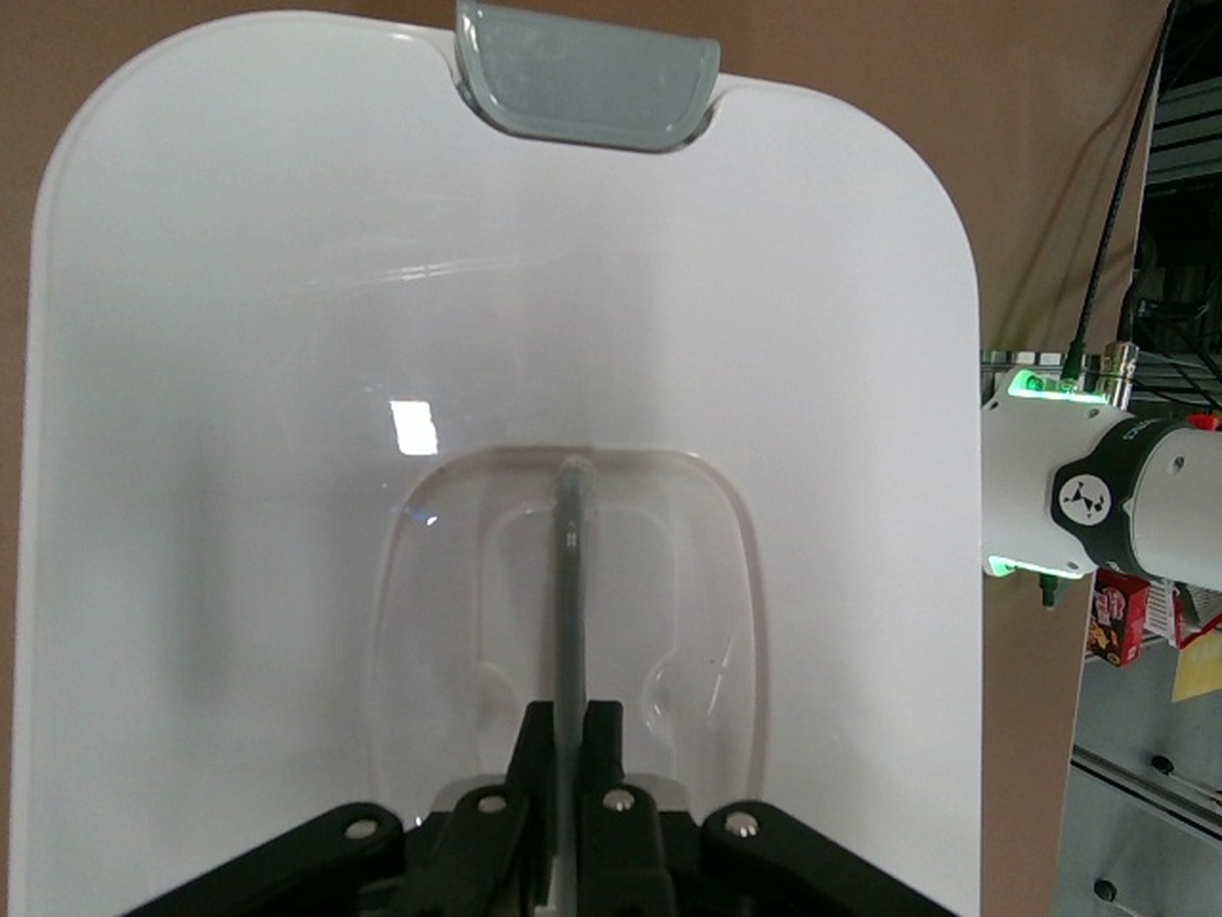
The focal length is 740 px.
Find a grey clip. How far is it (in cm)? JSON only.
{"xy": [589, 79], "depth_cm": 18.2}
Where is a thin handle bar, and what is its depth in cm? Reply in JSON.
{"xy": [571, 554], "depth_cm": 17.4}
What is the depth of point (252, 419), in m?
0.180
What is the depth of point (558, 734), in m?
0.150
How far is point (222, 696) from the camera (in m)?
0.175
